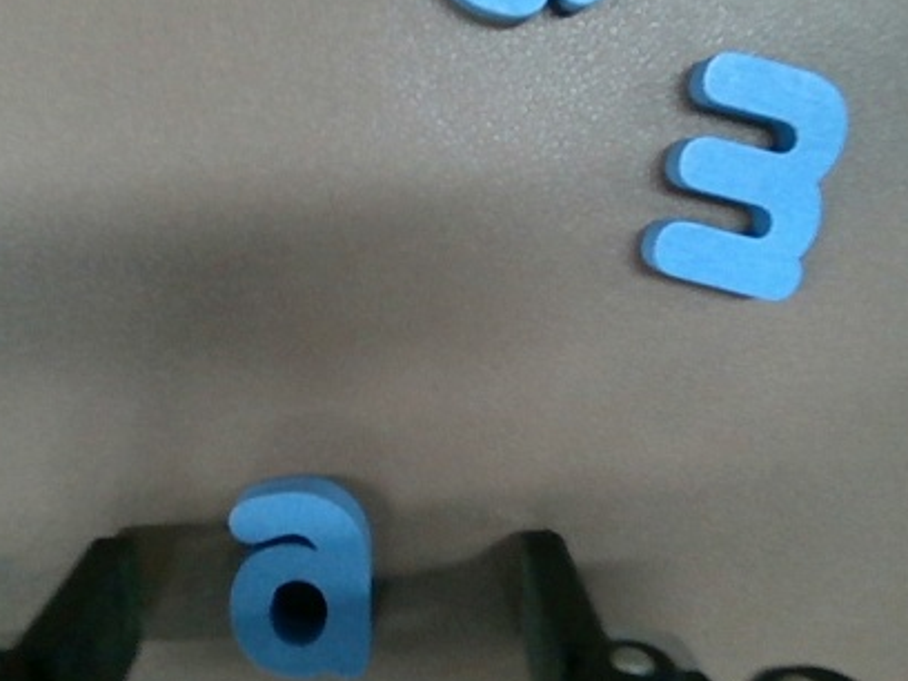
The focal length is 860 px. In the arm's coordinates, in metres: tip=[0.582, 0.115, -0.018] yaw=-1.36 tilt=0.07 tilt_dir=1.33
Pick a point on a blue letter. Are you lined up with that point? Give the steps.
Blue letter: at (303, 575)
Where the gripper would land: (328, 566)
Gap right in the image: about -0.001 m
Gap up in the image: about 0.008 m
Image right, in the arm's axes = (cos(yaw), sin(yaw)) = (cos(-1.36), sin(-1.36)) = (0.209, -0.978)
Image up, in the arm's axes = (-sin(yaw), cos(yaw)) = (0.978, 0.209)
Move = gap right * image right + gap up * image up = -0.001 * (0.209, -0.978) + 0.008 * (0.978, 0.209) = (0.008, 0.003) m
New position = tip + move = (0.582, 0.115) + (0.008, 0.003) = (0.590, 0.118) m
Length of the move = sqrt(0.008^2 + 0.003^2) = 0.009 m
Lined up (within 0.02 m)? 0.009 < 0.02, so yes
